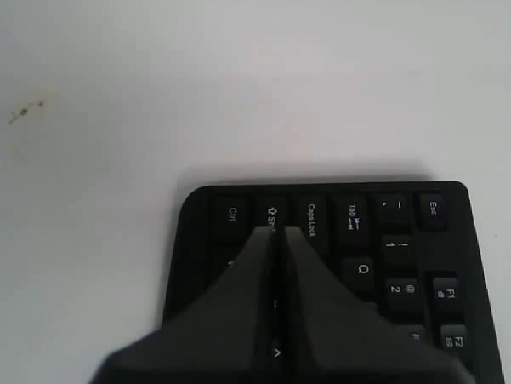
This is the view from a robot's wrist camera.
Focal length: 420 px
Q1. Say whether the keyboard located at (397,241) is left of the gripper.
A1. no

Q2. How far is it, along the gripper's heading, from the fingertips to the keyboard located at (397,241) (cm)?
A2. 6.5 cm

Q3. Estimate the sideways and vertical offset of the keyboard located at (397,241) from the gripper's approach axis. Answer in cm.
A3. 5.7 cm right, then 2.7 cm down

